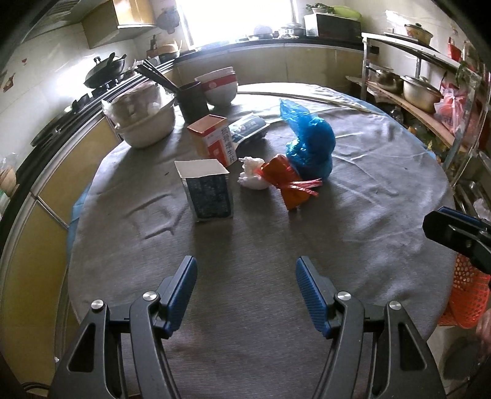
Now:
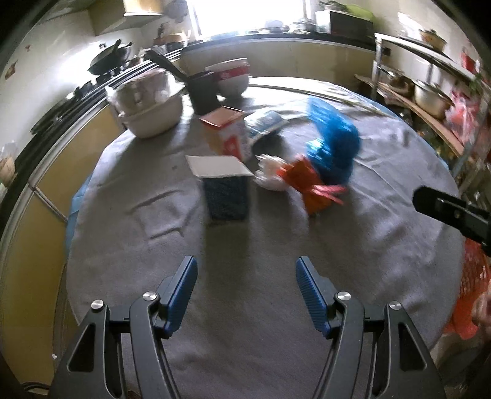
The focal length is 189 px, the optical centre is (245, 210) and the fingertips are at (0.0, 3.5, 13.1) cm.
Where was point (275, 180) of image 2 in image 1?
[255, 179]
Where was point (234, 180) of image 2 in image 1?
[216, 181]
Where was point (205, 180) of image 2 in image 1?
[188, 182]
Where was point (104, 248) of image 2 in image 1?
[103, 250]
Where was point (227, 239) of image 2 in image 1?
[213, 235]
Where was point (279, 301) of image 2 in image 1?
[263, 292]
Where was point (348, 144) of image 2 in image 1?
[321, 140]
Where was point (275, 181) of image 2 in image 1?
[256, 180]
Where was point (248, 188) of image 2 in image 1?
[230, 188]
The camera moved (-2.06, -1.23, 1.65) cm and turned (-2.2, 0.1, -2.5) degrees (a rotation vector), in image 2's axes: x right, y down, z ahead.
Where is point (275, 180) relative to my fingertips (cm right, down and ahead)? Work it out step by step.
In image 1: (255, 179)
Lens distortion: small
Corrected for the turn = (255, 179) rotated by (2.2, -0.1, 2.5) degrees = (256, 172)
Parallax in x = 256 − 275 = -19 px
Pixels from centre = 256 − 245 = 11 px
Depth = (focal length × move right − pixels from centre × move ahead) ÷ parallax = (189 × (-2.06) − 11 × 1.65) ÷ (-19) = (-389.34 − 18.15) ÷ (-19) = -407.49 ÷ (-19) = 21.4 cm
Right of the camera = (x − centre x) × depth ÷ focal length = (275 − 245) × 21.4 ÷ 189 = 3.4 cm
Down from the camera = (y − centre y) × depth ÷ focal length = (180 − 210) × 21.4 ÷ 189 = -3.4 cm
From the fingertips = (right, down, depth) − fingertips = (3.4, -3.4, 21.4) − (0.0, 3.5, 13.1) = (3.4, -6.9, 8.3) cm
Would closing now pinch that exact spot? no
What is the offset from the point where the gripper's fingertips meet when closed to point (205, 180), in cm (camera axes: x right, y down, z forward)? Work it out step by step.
In image 1: (188, 182)
Lens distortion: too large to triangulate
Depth by eye ≈ 18.0 cm
Right of the camera ≈ -3.9 cm
Down from the camera ≈ -3.0 cm
From the fingertips = (right, down, depth) − fingertips = (-3.9, -3.0, 18.0) − (0.0, 3.5, 13.1) = (-3.9, -6.5, 4.9) cm
Would closing now pinch that exact spot? no
